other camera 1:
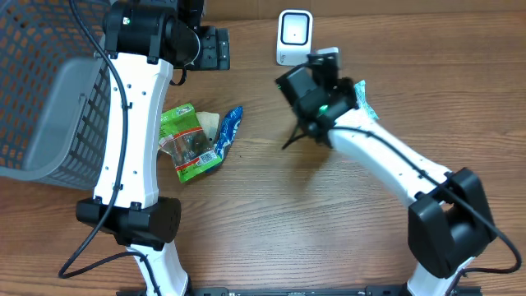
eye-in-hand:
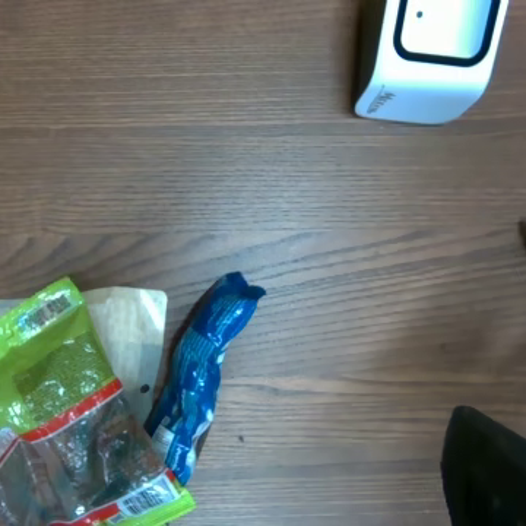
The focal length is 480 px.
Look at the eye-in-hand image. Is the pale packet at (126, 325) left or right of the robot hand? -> left
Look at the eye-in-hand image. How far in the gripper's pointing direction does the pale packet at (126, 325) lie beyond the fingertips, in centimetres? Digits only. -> 24.5
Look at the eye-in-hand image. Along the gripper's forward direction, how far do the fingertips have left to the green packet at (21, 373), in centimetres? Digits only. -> 18.0
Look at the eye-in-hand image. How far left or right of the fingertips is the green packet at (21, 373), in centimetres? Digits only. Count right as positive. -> -12.8
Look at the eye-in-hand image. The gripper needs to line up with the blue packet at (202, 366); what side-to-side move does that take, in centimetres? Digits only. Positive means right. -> -0.8
